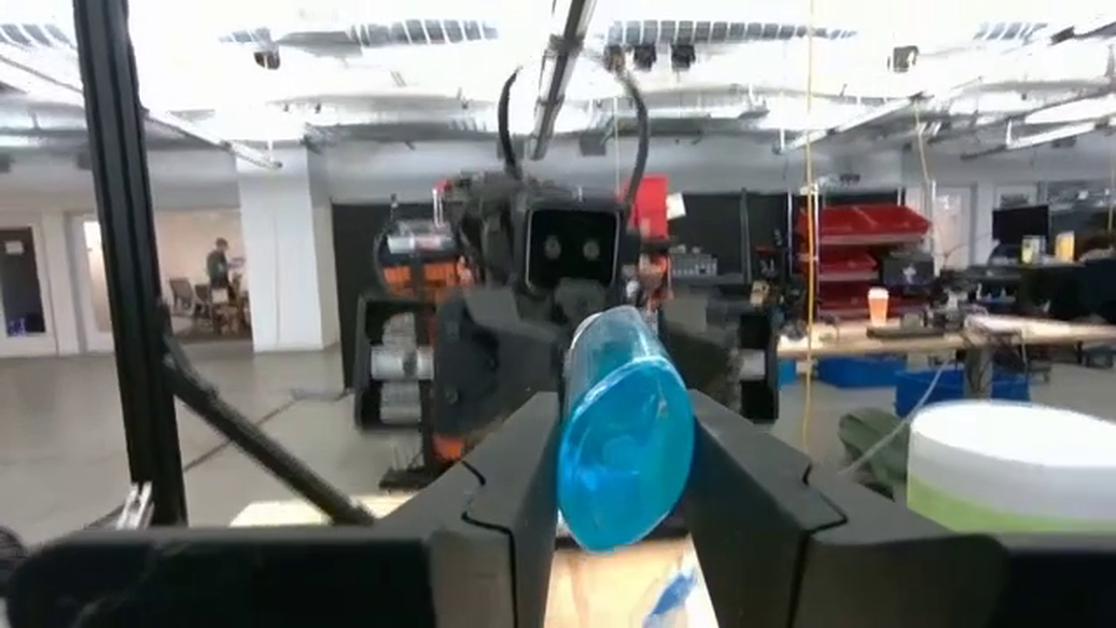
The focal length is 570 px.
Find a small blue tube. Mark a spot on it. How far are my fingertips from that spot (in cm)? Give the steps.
Where the fingertips would meet: pixel (616, 412), depth ≈ 10.9 cm
Small blue tube: pixel (625, 450), depth ≈ 9.0 cm
Forward = object depth - fingertip depth = 9.0 - 10.9 = -1.9 cm
Right of the fingertips ≈ 0.0 cm
Down from the fingertips ≈ 0.3 cm
Distance = √(forward² + right² + down²) = √((-1.9)² + 0.0² + 0.3²) = 1.9 cm
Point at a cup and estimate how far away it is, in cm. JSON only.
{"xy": [877, 295], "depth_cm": 264.9}
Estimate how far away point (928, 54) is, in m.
4.484
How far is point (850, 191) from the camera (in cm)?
494.2
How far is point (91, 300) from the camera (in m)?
5.110
